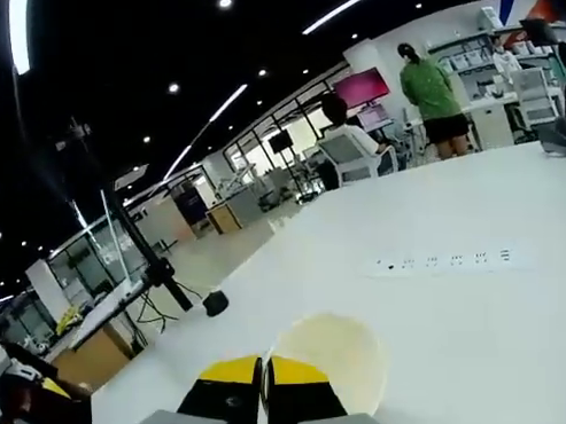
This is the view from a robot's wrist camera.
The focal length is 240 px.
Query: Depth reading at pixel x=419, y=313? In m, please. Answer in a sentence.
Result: The camera depth at pixel x=419, y=313 is 0.25 m.
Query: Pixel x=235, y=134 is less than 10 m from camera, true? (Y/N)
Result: Y
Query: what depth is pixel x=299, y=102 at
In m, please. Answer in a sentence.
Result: Pixel x=299, y=102 appears at a camera distance of 5.47 m.
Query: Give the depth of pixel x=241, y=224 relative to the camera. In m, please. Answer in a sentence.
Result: The z-distance from the camera to pixel x=241, y=224 is 5.07 m.
